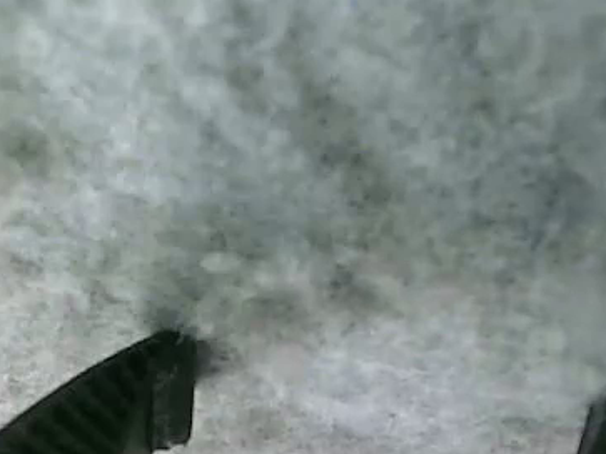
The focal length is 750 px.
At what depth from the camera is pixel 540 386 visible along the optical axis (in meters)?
0.11

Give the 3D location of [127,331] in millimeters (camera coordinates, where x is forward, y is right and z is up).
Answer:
(104, -25, -15)

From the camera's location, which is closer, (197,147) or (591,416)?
(197,147)

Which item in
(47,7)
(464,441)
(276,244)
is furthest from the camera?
(464,441)

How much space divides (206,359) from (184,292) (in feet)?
0.05

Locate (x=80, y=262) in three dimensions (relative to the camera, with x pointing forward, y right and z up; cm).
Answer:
(9.4, -2.8, -0.5)

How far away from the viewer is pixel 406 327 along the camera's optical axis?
10.0 cm

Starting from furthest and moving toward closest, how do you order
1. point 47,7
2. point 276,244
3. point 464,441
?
point 464,441 > point 276,244 > point 47,7

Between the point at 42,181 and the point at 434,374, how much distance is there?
0.06 meters

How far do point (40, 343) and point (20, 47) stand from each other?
0.05 meters

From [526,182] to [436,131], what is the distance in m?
0.01

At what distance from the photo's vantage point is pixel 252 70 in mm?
72

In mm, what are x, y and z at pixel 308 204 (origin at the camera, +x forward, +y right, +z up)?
(85, 1, 3)

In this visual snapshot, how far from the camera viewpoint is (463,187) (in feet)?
0.27

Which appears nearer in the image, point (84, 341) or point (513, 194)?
point (513, 194)

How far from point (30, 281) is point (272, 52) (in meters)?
0.05

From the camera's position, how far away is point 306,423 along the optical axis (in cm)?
11.9

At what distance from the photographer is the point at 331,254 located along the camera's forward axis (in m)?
0.09

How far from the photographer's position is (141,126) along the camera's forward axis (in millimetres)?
78

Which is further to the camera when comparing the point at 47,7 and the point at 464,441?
the point at 464,441

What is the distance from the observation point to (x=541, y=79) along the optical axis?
0.07 m

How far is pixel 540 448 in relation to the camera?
119 mm
